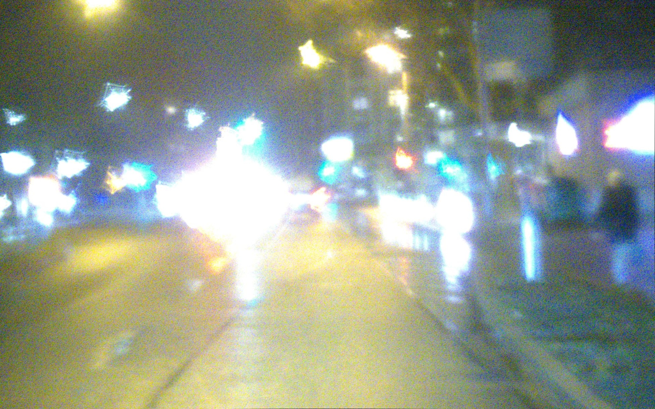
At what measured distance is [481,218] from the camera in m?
33.2

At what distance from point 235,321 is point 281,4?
129ft

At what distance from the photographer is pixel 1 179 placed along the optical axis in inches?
2430

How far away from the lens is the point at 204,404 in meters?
7.97

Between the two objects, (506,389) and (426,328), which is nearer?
(506,389)

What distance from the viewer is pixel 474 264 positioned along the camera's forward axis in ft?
109

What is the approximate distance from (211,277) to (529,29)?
20.2 ft

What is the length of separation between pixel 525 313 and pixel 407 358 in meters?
2.57

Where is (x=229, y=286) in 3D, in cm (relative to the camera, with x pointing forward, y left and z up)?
(1737, 143, -127)

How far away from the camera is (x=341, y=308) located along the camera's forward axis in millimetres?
14009

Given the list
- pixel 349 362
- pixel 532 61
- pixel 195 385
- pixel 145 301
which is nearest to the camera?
pixel 195 385

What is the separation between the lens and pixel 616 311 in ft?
40.9

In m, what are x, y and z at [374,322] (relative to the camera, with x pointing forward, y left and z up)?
(12.41, -0.52, -1.29)

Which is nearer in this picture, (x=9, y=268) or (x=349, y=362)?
(x=349, y=362)

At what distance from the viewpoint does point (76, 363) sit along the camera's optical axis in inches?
391

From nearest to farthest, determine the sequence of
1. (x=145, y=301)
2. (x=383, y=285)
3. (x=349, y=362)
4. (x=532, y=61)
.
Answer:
(x=349, y=362), (x=145, y=301), (x=532, y=61), (x=383, y=285)

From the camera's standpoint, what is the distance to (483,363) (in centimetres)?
981

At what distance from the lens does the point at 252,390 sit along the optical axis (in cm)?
867

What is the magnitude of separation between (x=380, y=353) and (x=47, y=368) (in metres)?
3.05

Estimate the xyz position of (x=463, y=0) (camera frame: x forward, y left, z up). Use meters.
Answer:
(39.26, -4.64, 6.67)

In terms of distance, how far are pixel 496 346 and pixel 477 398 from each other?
9.55 ft

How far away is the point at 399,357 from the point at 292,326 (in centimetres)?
233

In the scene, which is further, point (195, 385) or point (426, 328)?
point (426, 328)
